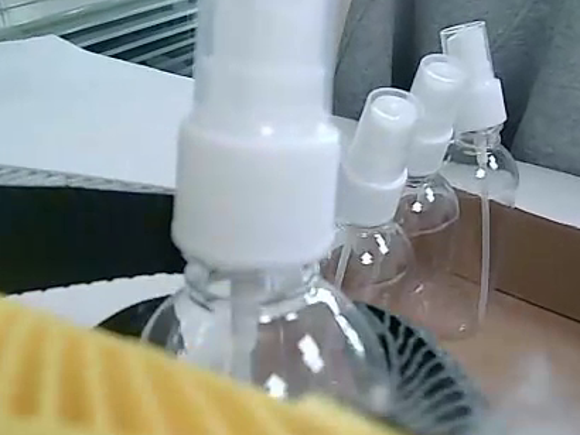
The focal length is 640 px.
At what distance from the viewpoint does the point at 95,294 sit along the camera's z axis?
333mm

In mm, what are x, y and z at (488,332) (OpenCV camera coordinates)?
(93, 54, 301)

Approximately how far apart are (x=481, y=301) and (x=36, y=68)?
1.544 feet

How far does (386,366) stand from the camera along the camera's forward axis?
126mm

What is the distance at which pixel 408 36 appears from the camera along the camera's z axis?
0.470 meters

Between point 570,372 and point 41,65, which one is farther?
point 41,65

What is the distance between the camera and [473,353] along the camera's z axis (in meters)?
0.291

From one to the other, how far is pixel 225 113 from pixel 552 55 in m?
0.345

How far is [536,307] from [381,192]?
0.540 ft

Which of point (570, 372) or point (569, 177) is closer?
point (570, 372)

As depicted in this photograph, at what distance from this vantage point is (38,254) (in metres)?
0.102

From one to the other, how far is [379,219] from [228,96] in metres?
0.109

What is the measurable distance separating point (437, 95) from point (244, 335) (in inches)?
4.67

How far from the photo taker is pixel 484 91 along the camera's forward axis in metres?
0.232

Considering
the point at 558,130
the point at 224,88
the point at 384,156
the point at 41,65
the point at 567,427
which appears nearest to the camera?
the point at 224,88

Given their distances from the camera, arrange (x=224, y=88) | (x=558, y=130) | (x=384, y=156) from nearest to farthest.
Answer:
(x=224, y=88)
(x=384, y=156)
(x=558, y=130)

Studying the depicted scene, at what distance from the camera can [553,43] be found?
388 millimetres

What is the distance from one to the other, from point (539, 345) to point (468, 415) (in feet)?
0.662

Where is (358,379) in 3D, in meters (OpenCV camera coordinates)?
(0.013, 0.031, 0.121)

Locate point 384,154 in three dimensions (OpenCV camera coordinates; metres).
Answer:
(0.027, -0.018, 0.183)

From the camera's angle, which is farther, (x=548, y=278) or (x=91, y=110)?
(x=91, y=110)

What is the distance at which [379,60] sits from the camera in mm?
479

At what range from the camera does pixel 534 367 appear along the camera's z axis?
28.4 centimetres
